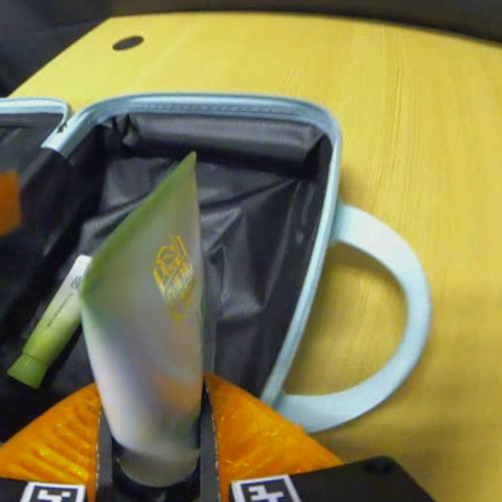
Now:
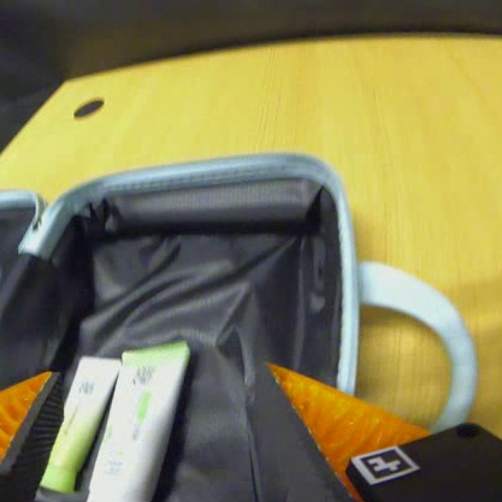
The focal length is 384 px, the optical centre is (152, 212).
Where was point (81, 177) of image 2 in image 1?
[109, 94]
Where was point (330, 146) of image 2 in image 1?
[343, 113]
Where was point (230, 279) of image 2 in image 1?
[225, 204]
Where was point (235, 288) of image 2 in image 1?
[228, 212]
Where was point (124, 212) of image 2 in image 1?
[143, 130]
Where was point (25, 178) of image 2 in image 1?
[57, 93]
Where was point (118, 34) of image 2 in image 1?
out of view
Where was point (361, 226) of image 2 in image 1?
[352, 180]
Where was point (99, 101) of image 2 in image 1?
[138, 38]
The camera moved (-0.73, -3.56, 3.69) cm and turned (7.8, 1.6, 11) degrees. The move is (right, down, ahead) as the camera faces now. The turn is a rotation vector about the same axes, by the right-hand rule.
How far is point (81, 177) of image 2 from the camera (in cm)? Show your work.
Match in image 1: (109, 94)
Lens distortion: too large to triangulate
Estimated depth: about 51.6 cm
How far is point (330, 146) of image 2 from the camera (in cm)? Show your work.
Match in image 1: (343, 113)
Lens distortion: too large to triangulate
Estimated depth: about 35.5 cm
